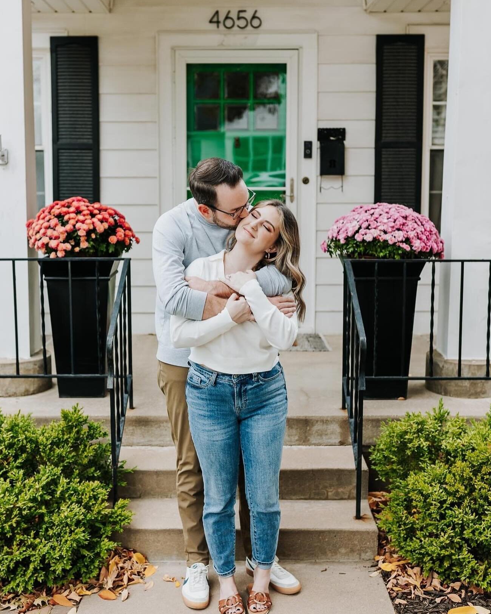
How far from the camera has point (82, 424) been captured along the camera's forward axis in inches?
129

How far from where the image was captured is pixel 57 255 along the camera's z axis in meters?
3.76

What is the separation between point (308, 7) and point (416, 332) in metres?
2.66

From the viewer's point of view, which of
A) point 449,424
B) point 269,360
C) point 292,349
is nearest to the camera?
point 269,360

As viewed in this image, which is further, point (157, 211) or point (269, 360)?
point (157, 211)

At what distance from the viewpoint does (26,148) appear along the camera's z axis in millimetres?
3975

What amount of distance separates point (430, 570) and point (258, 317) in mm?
1430

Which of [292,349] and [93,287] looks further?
[292,349]

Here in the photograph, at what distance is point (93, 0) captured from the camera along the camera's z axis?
4.98 m

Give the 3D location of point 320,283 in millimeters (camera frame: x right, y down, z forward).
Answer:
(604, -191, 5557)

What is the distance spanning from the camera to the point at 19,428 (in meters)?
3.14

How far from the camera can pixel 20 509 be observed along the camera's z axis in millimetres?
2801

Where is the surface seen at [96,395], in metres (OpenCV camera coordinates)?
(-0.85, 0.50, 3.93)

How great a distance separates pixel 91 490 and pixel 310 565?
1006 mm

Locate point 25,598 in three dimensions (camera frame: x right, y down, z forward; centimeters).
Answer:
(-88, 117, 278)

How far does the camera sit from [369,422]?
11.9 ft

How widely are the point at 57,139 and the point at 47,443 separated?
9.89ft

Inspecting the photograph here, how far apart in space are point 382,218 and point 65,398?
2.05 metres

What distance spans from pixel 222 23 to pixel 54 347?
288cm

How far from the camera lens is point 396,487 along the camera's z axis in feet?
10.3

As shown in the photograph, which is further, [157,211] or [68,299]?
[157,211]

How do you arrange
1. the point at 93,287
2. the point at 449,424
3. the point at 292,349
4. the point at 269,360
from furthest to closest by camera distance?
1. the point at 292,349
2. the point at 93,287
3. the point at 449,424
4. the point at 269,360

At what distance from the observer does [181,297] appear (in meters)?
2.35
